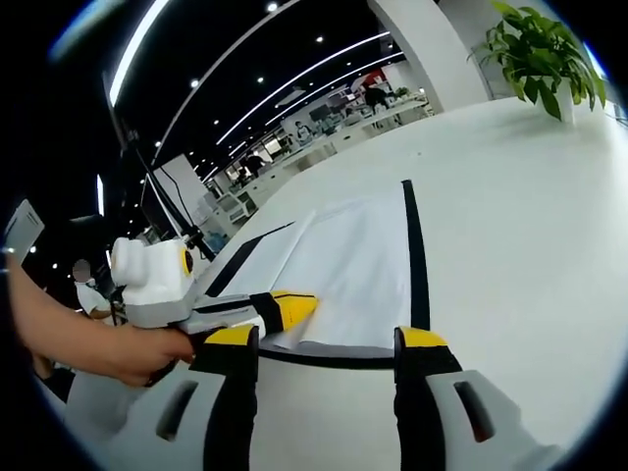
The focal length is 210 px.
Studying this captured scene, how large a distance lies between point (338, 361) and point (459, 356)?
3.84 inches

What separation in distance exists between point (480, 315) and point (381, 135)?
967 millimetres

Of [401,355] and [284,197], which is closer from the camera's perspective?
[401,355]

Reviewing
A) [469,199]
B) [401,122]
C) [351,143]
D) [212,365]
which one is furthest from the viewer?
[401,122]

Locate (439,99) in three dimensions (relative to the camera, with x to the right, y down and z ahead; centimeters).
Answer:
(142.3, -171.1, 179.8)

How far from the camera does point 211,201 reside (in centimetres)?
356.1

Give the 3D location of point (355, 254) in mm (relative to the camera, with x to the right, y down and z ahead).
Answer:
(38, 17, 237)

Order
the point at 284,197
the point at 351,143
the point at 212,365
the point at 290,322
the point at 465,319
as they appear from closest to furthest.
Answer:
the point at 212,365 < the point at 465,319 < the point at 290,322 < the point at 284,197 < the point at 351,143

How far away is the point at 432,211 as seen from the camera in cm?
24.2

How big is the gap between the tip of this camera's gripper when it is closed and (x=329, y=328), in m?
0.047

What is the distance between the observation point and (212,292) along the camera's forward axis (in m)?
0.425

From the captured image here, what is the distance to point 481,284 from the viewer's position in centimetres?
13.1

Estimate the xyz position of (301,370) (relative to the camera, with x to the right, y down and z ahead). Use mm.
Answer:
(-19, 119, 161)

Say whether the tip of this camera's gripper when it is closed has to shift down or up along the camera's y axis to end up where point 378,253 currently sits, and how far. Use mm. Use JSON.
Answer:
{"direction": "up", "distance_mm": 47}

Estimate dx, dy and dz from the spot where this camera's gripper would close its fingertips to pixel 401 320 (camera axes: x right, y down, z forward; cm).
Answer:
(5.6, -0.1, 1.4)

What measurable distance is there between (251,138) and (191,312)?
20.555 ft

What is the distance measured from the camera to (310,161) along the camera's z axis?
10.825 ft

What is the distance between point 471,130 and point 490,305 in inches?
20.45

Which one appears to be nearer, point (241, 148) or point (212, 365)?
point (212, 365)

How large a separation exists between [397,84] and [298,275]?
6.824 meters

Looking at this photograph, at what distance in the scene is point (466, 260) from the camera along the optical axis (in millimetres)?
158

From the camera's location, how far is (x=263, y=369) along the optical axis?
18.0cm

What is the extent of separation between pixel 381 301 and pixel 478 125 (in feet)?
1.980

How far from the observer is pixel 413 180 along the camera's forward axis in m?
0.339

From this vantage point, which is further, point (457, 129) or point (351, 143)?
point (351, 143)

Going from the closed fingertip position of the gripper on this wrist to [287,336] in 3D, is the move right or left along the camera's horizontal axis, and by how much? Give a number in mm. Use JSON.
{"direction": "left", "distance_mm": 39}

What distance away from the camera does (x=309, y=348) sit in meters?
0.167
